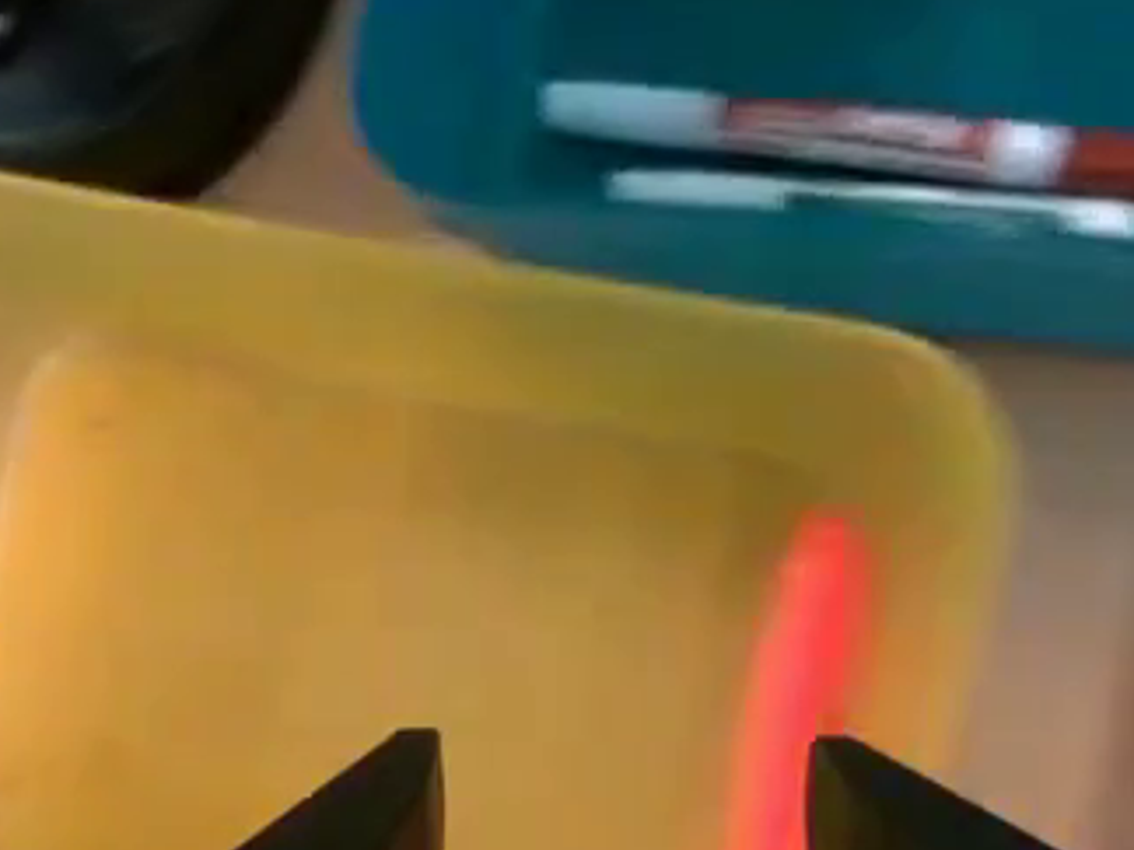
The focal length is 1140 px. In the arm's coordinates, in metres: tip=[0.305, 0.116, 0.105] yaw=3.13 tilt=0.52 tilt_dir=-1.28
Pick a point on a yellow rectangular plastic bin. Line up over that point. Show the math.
Yellow rectangular plastic bin: at (166, 494)
Where the gripper would land: (691, 781)
Error right in the image ≈ -0.102 m
Error up in the image ≈ 0.056 m
Image right, in the arm's axes = (cos(yaw), sin(yaw)) = (cos(3.13), sin(3.13)) = (-1.000, 0.012)
Image up, in the arm's axes = (-sin(yaw), cos(yaw)) = (-0.012, -1.000)
Move = error right · image right + error up · image up = -0.102 · (-1.000, 0.012) + 0.056 · (-0.012, -1.000) = (0.101, -0.057) m
Target = tip + move = (0.305, 0.116) + (0.101, -0.057) = (0.406, 0.059) m
Distance to move = √(0.101² + (-0.057)²) = 0.116 m
Lined up before the move (within 0.02 m)? 0.116 ≥ 0.02, so no
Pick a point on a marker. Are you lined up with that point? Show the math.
Marker: at (911, 145)
Where the gripper would land: (691, 781)
Error right in the image ≈ 0.041 m
Error up in the image ≈ 0.108 m
Image right, in the arm's axes = (cos(yaw), sin(yaw)) = (cos(3.13), sin(3.13)) = (-1.000, 0.012)
Image up, in the arm's axes = (-sin(yaw), cos(yaw)) = (-0.012, -1.000)
Move = error right · image right + error up · image up = 0.041 · (-1.000, 0.012) + 0.108 · (-0.012, -1.000) = (-0.042, -0.108) m
Target = tip + move = (0.305, 0.116) + (-0.042, -0.108) = (0.263, 0.008) m
Distance to move = √((-0.042)² + (-0.108)²) = 0.116 m
Lined up (within 0.02 m)? 0.116 ≥ 0.02, so no
